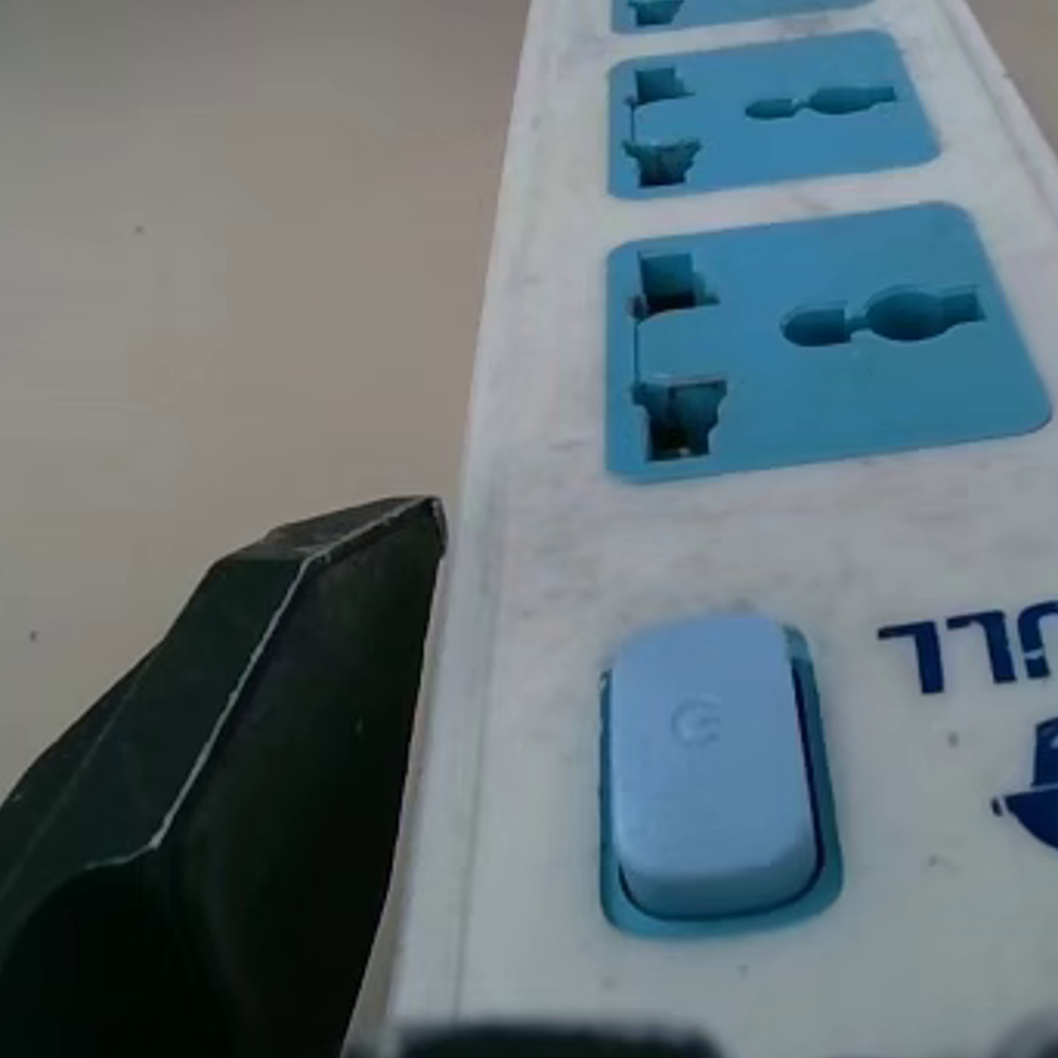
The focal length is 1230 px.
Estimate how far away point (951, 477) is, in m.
0.09
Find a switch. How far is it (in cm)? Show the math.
Pixel: (709, 815)
Endpoints: (685, 619), (721, 917)
Size in pixels = sqrt((721 - 685)^2 + (917 - 619)^2) = 300 px
Real size ≈ 1.7 cm
Depth = focal length * real size / size in pixels = 1230 * 1.7 / 300 = 7.0 cm
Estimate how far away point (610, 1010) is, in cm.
6.1
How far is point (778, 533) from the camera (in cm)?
8.3
